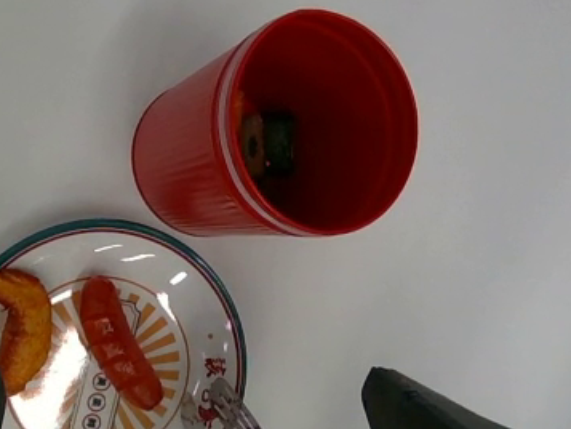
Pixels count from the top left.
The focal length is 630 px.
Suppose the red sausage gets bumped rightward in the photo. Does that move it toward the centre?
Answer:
yes
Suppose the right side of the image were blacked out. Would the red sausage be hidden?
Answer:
no
